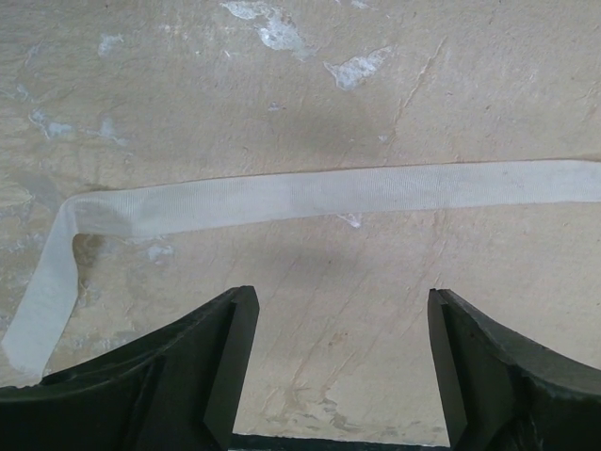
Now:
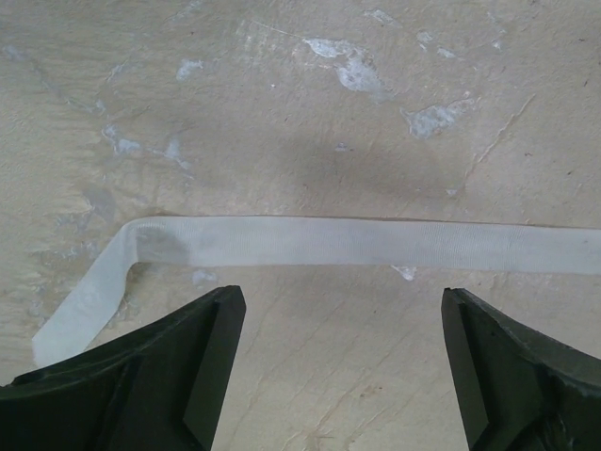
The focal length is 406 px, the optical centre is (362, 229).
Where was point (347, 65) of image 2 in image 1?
[267, 25]
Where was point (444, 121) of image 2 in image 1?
[367, 71]
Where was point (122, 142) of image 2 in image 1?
[53, 126]
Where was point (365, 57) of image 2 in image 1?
[283, 16]
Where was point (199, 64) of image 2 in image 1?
[119, 38]
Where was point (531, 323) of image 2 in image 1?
[473, 252]
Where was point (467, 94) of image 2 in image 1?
[385, 42]
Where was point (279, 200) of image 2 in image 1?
[221, 165]
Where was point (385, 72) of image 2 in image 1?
[305, 28]
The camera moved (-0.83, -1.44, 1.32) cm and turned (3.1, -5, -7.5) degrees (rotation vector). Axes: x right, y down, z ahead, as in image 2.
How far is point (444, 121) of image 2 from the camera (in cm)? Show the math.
Match in image 1: (367, 71)
Lens distortion: small
Corrected for the turn = (367, 71) rotated by (-3.1, 5, 7.5) degrees = (421, 99)
Shift in x = 421 - 444 = -23 px
Pixels from centre = 421 - 362 = 59 px
Depth = (focal length * move right - pixels from centre * move ahead) / shift = (406 * (-0.83) - 59 * 1.32) / (-23) = (-336.98 - 77.88) / (-23) = -414.86 / (-23) = 18.0 cm
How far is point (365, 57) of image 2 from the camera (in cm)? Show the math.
Match in image 1: (283, 16)
Lens distortion: small
Corrected for the turn = (283, 16) rotated by (-3.1, 5, 7.5) degrees = (347, 39)
Shift in x = 347 - 365 = -18 px
Pixels from centre = 347 - 362 = -15 px
Depth = (focal length * move right - pixels from centre * move ahead) / shift = (406 * (-0.83) - (-15) * 1.32) / (-18) = (-336.98 - (-19.8)) / (-18) = -317.18 / (-18) = 17.6 cm
